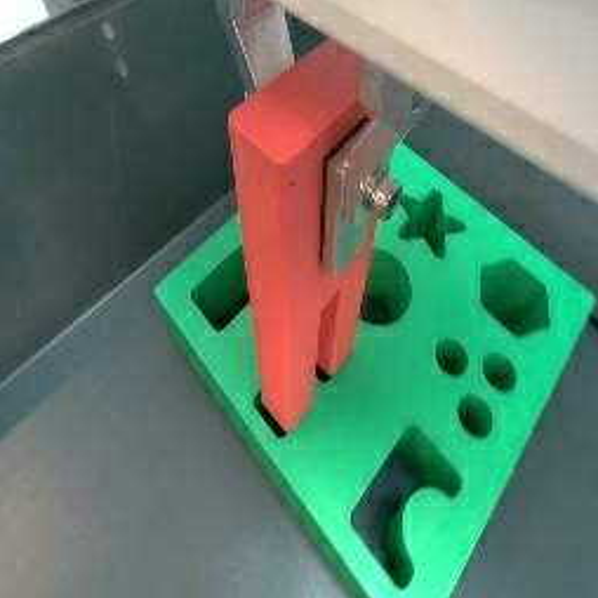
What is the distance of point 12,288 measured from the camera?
0.263m

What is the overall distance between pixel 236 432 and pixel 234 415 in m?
0.032

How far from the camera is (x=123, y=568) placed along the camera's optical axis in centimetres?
23.4

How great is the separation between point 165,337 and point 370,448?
0.180 metres

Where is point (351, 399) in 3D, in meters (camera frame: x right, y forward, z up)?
(0.034, 0.236, -0.048)

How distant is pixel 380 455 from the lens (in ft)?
0.728

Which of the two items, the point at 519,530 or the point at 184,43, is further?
the point at 184,43

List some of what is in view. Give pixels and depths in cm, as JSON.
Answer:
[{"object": "green block", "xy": [481, 401], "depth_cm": 24.0}, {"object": "bar", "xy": [286, 236], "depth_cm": 12.0}]

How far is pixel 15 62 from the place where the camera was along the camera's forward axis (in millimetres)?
220

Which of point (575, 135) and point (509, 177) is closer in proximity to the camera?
point (575, 135)

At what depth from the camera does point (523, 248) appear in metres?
0.292

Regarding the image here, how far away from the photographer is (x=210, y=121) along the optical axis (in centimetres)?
32.9

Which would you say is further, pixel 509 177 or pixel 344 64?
pixel 509 177

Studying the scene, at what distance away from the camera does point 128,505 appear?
0.819 feet

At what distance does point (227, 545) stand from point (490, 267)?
0.812ft

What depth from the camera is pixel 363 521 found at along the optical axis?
250 millimetres

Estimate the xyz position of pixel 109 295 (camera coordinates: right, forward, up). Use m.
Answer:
(-0.167, 0.319, 0.002)

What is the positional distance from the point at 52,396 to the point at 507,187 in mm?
417
